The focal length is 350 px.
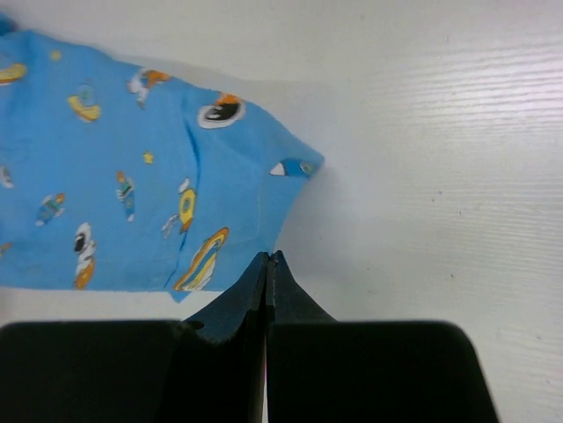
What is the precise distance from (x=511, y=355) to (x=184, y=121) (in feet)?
0.993

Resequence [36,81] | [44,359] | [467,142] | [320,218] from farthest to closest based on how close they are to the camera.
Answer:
[36,81], [320,218], [467,142], [44,359]

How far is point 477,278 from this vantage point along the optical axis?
23.9 centimetres

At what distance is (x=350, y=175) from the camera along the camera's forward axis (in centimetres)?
26.8

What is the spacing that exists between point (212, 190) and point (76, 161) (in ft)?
0.571

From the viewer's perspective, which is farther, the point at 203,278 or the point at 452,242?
the point at 203,278

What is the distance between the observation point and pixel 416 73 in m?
0.243

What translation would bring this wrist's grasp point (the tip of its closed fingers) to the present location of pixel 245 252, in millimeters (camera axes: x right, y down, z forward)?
(-24, 11, 127)

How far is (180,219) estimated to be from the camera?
313mm

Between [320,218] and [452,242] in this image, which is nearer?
[452,242]

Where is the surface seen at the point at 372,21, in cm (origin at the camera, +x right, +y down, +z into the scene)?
(6.5, -14.1, 25.2)

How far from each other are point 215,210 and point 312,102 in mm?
118

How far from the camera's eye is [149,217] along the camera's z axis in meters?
0.328

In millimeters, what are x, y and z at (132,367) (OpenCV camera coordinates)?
(-14, 14, 31)

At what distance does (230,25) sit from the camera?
0.991 feet

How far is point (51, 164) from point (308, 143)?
285 millimetres

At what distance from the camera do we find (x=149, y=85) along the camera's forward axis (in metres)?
0.315

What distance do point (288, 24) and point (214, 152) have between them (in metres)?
0.119

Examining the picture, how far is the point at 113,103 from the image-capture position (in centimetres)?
33.1

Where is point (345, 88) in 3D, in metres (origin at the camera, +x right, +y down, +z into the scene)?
(0.047, -0.096, 0.264)

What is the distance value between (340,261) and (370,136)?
99 mm

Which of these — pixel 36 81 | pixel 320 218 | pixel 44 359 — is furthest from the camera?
pixel 36 81

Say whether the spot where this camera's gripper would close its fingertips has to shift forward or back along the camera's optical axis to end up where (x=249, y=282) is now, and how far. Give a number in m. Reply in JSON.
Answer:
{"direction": "back", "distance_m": 0.042}

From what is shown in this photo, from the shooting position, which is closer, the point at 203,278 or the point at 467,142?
the point at 467,142

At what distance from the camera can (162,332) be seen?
0.108 ft

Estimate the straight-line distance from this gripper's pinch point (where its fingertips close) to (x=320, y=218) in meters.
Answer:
0.138

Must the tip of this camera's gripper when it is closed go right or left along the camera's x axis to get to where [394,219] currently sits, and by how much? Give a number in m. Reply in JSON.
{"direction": "right", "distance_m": 0.088}
